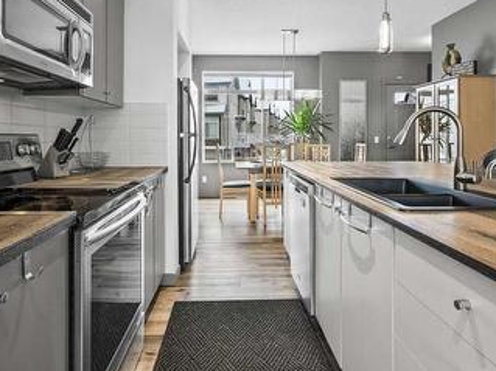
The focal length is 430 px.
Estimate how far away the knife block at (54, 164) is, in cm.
220.2
